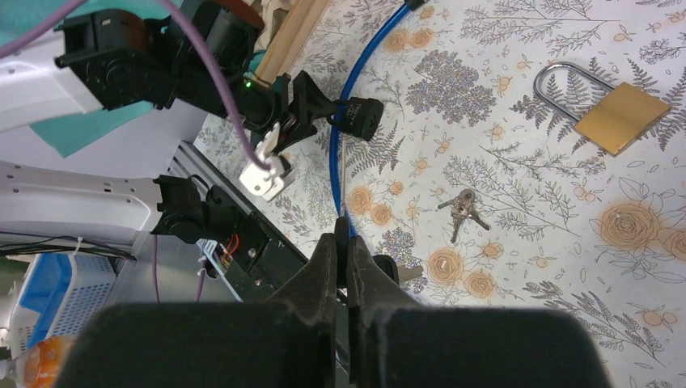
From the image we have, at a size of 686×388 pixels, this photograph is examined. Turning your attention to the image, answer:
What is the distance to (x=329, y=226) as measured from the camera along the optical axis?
0.501 meters

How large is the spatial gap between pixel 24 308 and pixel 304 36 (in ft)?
3.220

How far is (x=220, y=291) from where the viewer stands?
0.606m

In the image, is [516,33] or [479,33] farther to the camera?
[479,33]

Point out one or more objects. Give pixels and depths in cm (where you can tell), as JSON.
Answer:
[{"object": "key", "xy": [387, 265]}, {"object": "brass padlock", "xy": [623, 117], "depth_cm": 31.2}]

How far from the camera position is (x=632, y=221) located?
1.004 ft

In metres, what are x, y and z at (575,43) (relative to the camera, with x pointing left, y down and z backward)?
(-0.242, -0.163, -0.365)

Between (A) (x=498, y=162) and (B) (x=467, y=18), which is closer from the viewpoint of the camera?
(A) (x=498, y=162)

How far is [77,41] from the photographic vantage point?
303 millimetres

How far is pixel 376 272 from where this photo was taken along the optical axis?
98 mm

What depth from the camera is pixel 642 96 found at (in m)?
0.309

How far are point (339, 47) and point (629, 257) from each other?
477 millimetres

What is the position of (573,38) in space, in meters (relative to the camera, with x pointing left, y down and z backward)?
(-0.241, -0.169, -0.367)

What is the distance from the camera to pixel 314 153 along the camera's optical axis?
549 millimetres

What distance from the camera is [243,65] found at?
362 millimetres

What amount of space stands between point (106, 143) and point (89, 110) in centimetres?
45.3

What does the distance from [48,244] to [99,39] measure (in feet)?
2.025

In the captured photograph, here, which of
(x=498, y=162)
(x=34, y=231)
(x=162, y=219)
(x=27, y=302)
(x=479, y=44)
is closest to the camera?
(x=498, y=162)
